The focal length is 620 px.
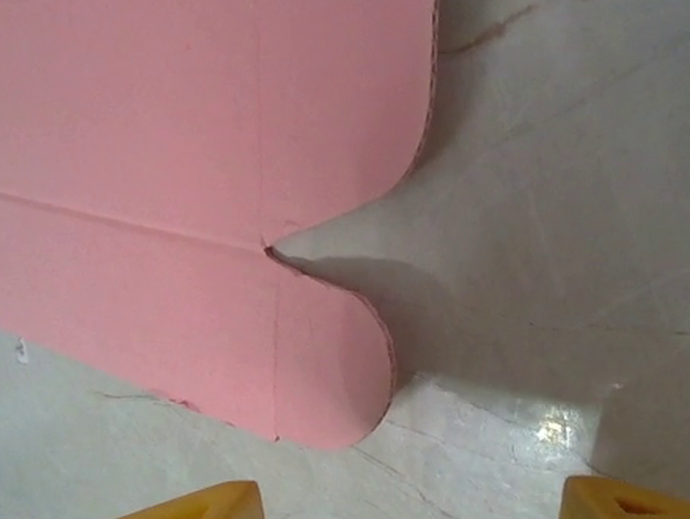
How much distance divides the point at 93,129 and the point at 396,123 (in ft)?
0.244

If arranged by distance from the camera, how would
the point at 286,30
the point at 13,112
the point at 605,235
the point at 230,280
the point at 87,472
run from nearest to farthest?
the point at 605,235 < the point at 286,30 < the point at 230,280 < the point at 13,112 < the point at 87,472

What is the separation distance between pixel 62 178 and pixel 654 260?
0.128 meters

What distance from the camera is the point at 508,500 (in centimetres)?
10.4

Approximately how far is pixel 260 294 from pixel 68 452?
0.325 ft

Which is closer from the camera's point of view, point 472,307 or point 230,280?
point 472,307

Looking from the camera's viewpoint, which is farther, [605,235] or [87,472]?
[87,472]

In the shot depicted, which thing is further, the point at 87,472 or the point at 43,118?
the point at 87,472

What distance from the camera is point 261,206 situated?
0.385 feet

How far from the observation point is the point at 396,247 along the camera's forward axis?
0.341ft

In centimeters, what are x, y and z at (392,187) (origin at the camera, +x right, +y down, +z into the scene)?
(0.8, -1.2, 10.1)

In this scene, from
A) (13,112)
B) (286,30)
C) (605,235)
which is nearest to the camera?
(605,235)

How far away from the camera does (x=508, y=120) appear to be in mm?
88

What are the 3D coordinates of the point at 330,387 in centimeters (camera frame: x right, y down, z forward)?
(-0.3, 2.5, 11.9)

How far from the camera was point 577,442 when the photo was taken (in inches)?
3.70

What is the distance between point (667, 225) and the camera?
7.9 cm

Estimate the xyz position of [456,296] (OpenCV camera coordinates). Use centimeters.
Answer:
(1.8, 0.6, 10.0)

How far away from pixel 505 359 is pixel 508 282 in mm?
13

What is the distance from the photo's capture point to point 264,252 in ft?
0.394

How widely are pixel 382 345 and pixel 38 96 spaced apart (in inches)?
3.87

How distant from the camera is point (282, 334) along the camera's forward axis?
123mm

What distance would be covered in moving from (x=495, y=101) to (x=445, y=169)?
0.013 m

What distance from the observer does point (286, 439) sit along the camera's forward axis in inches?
5.14
